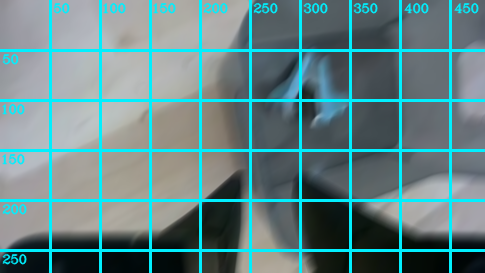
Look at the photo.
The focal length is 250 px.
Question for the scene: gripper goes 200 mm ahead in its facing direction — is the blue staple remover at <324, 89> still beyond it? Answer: No
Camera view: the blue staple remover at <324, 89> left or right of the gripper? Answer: right
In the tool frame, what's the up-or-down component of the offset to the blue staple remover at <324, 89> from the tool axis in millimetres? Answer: up 26
